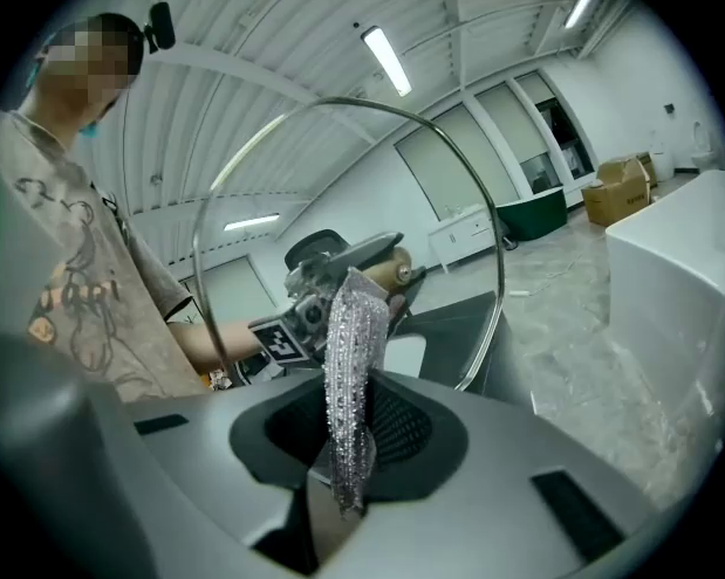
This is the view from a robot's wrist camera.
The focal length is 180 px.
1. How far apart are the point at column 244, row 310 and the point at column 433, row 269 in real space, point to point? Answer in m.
4.452 metres.
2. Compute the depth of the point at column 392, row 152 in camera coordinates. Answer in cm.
274.9 centimetres.
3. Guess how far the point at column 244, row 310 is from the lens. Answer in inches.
152.8 inches.
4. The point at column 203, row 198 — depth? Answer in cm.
179.3 centimetres.
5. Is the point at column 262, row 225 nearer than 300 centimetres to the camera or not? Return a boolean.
False
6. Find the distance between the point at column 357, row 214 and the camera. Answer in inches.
137.6 inches.
